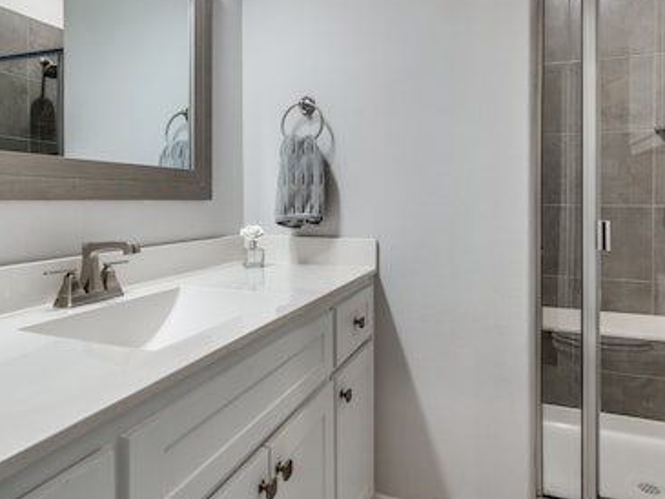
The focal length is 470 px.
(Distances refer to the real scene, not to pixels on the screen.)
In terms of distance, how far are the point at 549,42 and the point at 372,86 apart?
0.60 m

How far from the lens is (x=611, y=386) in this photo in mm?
1689

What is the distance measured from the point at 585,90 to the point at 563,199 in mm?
367

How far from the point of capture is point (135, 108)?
1.27 metres

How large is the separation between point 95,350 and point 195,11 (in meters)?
1.16

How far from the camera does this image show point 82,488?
1.76 ft

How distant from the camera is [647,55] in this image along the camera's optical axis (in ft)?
5.39

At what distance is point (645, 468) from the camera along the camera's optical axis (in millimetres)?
1762

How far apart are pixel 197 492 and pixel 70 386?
10.3 inches

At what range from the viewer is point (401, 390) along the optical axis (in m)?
1.61

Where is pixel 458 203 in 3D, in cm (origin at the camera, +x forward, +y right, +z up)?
(148, 40, 15)

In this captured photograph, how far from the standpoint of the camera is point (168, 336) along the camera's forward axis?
3.76ft

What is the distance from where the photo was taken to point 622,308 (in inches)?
67.1

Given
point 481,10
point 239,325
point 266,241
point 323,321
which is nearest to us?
point 239,325

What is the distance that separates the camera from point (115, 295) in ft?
3.58

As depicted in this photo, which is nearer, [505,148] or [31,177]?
[31,177]

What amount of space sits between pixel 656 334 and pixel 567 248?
61 centimetres

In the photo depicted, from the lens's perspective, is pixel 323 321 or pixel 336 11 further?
pixel 336 11

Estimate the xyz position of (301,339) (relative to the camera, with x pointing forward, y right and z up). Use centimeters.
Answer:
(104, -7, -19)

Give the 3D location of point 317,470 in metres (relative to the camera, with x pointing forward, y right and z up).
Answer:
(1.15, -0.04, -0.51)

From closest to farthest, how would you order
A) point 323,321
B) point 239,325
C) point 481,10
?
point 239,325 → point 323,321 → point 481,10

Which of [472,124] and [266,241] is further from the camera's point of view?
[266,241]

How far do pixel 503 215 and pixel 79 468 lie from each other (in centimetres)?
125
